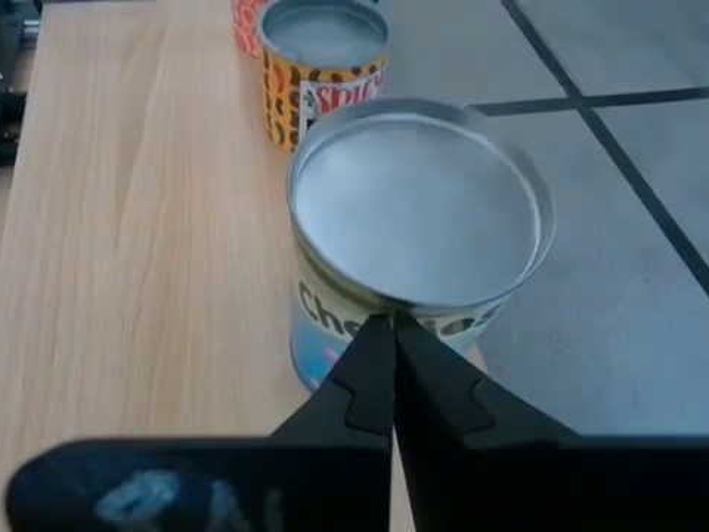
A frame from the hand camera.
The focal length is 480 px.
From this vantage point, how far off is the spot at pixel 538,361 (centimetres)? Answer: around 130 cm
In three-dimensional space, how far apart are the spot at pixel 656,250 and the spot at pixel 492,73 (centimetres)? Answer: around 97 cm
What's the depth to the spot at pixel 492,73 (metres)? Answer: around 2.01 m
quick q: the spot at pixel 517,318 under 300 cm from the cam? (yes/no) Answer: yes
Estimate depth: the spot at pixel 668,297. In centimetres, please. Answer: around 146 cm
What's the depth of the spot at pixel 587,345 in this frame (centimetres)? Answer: around 134 cm
